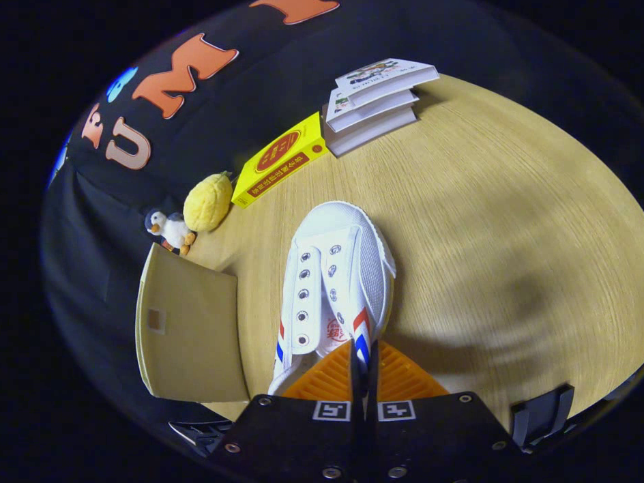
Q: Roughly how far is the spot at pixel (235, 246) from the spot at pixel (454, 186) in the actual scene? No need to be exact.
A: 432 mm
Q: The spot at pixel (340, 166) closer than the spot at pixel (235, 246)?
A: yes
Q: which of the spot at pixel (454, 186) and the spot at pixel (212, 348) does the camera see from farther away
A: the spot at pixel (212, 348)
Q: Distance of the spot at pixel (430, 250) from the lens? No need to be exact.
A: 201 mm
